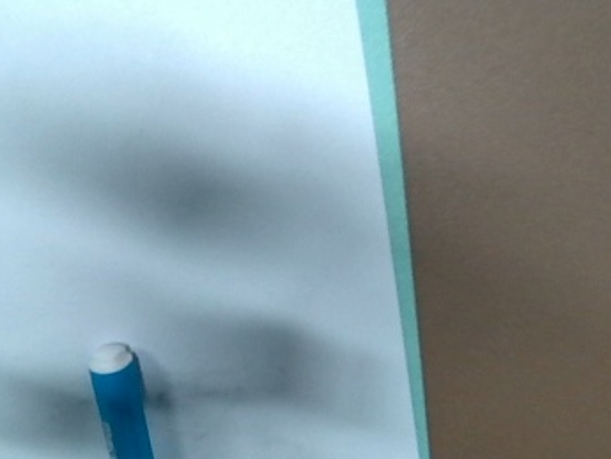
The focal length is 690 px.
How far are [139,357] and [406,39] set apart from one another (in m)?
0.14

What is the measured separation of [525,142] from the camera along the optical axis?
9.52 inches

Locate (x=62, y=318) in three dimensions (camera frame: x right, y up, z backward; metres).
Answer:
(-0.086, -0.031, -0.232)

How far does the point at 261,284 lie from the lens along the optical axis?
23.8 cm

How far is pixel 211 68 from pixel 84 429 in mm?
137

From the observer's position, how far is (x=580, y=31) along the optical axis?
9.32 inches

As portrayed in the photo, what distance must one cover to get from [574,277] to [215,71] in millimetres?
144

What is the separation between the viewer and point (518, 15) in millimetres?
233

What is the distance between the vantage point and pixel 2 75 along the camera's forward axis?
0.701 ft

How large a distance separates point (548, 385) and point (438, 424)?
0.137 feet

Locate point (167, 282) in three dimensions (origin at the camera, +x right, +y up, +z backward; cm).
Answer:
(-4.8, -1.9, -23.4)

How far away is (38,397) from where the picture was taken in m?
0.24

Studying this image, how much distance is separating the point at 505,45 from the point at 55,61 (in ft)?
0.48

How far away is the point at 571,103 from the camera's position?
241 millimetres

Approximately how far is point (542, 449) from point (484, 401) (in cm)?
3.1

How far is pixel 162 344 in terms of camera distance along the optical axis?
23.8 cm

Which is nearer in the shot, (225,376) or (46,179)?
(46,179)

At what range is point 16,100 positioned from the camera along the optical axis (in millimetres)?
216

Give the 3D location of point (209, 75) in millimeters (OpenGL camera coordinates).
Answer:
(-31, 50, -223)
